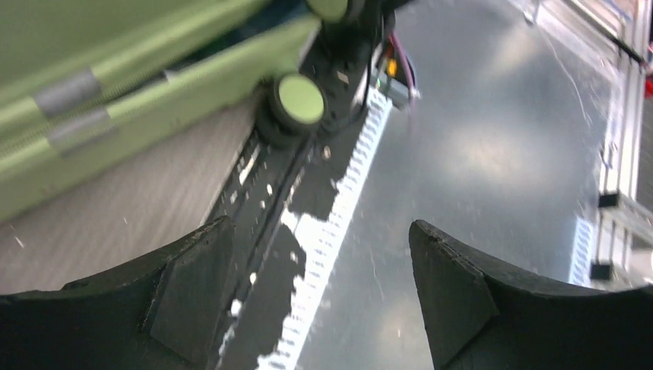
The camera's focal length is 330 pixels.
Q1. Which has the lower depth value, the green cap near (x=299, y=99) or the surface at (x=329, y=192)?
A1. The green cap near (x=299, y=99)

Q2. The surface at (x=390, y=342) closer than 700mm to the lens?
A2. Yes

Q3. What's the distance from my viewpoint to the surface at (x=364, y=354)? A rough figure will do.
A3. ~334mm

Q4. In three-dimensional space, how far apart are the green cap near (x=299, y=99) and the surface at (x=36, y=194)? A rough figure will do.
A4. ~211mm

Q5. How much farther away does the surface at (x=333, y=332) sit than the surface at (x=36, y=194)? A rough figure will do.
A5. ~91mm

Q6. the surface at (x=244, y=332) or the surface at (x=213, y=234) nearer to camera
A6. The surface at (x=213, y=234)

